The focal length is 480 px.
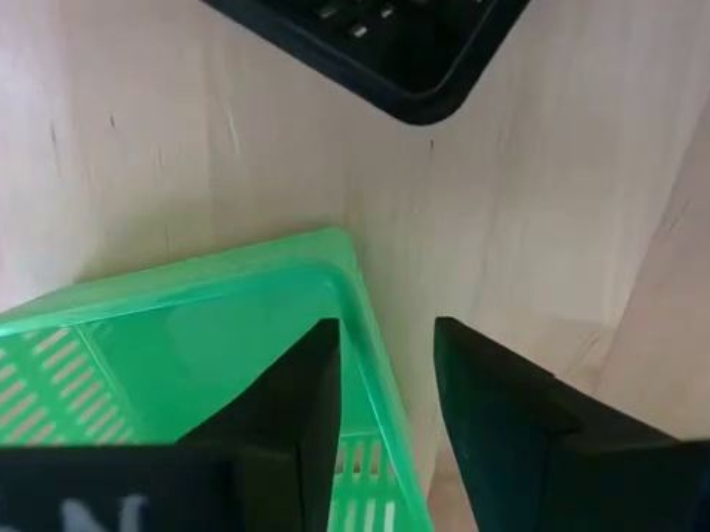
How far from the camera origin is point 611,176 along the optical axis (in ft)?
0.44

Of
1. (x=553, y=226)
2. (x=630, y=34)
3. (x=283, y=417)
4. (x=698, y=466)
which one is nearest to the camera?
(x=698, y=466)

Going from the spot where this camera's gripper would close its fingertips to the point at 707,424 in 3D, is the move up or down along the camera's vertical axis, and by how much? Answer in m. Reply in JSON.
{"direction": "down", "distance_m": 0.035}

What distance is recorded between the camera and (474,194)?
0.14 metres

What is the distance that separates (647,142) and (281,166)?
0.340 ft

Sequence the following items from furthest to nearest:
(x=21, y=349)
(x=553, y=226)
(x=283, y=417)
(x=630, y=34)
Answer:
1. (x=21, y=349)
2. (x=553, y=226)
3. (x=630, y=34)
4. (x=283, y=417)

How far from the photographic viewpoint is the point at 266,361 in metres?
0.18

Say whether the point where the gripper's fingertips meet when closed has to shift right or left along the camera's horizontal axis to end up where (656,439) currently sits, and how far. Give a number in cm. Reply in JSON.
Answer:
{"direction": "right", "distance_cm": 2.9}

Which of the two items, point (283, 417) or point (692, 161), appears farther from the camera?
point (692, 161)

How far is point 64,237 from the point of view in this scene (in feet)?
0.59

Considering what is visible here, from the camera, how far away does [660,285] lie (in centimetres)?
14.4

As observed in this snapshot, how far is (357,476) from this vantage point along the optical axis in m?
0.19

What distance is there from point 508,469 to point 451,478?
0.442 ft

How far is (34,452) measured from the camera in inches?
1.32

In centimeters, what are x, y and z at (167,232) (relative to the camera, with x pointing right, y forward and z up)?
(-6.8, 16.9, 1.2)

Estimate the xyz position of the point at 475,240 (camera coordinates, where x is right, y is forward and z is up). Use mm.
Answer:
(37, 149, 8)

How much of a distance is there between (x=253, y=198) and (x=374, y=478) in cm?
11.6

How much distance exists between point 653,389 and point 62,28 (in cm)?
22.3

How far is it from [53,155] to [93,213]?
0.02m

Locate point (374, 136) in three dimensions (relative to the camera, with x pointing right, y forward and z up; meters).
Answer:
(0.006, 0.141, 0.038)

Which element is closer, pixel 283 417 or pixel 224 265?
pixel 283 417

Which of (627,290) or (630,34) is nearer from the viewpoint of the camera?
(630,34)

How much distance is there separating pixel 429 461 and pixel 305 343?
12.5cm

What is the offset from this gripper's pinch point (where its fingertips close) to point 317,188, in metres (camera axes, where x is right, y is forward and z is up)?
(-0.019, 0.042, 0.042)

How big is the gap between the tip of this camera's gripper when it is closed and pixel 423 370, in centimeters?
6.8

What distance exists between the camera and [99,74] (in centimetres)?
14.9

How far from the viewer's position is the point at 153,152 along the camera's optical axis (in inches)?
6.19
